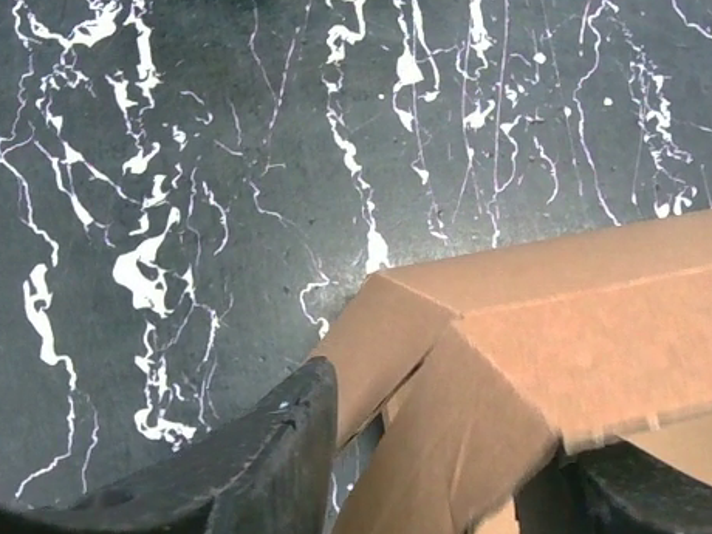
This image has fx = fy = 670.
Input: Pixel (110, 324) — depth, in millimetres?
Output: About 366 millimeters
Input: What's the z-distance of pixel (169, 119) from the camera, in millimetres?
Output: About 381 millimeters
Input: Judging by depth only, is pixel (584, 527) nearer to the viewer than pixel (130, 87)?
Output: Yes
